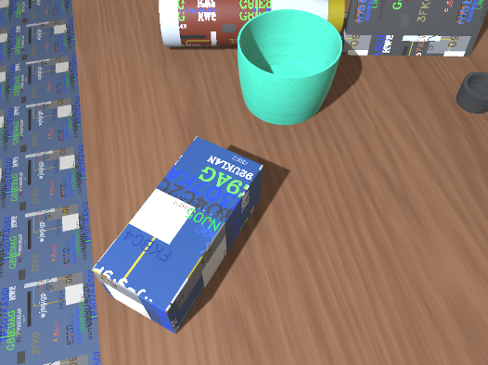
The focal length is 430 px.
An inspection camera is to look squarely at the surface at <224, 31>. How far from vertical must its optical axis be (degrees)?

86°

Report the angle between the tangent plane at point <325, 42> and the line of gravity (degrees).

3°

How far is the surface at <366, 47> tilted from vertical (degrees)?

16°

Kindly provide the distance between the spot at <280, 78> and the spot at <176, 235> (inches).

5 inches

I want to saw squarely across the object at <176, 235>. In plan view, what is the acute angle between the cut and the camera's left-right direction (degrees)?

27°

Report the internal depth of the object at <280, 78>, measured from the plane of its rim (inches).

2 inches

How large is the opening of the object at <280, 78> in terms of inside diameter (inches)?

3 inches

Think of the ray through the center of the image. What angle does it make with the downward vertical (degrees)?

35°

